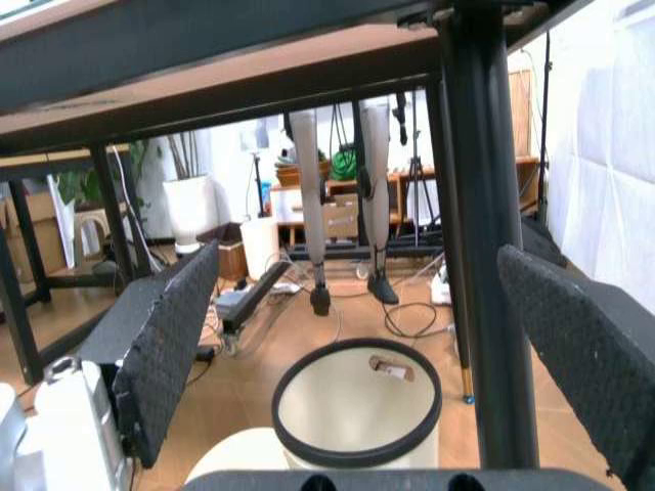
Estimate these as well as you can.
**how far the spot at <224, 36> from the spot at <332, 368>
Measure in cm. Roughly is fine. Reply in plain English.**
approx 42 cm

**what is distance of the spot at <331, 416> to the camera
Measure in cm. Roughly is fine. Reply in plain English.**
About 55 cm from the camera.

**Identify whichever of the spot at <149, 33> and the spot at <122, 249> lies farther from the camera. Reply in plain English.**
Farther: the spot at <122, 249>

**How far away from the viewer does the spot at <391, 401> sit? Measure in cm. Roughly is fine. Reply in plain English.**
Roughly 53 cm from the viewpoint.

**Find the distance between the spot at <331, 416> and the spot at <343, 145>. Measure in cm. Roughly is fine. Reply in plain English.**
Roughly 198 cm.

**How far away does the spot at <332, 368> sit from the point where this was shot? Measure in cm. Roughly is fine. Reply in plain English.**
It's about 55 cm away.

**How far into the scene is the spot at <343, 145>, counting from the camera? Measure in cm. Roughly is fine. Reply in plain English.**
Close to 237 cm.

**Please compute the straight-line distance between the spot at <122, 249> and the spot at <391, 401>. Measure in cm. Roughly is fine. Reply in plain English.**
Straight line: 116 cm.

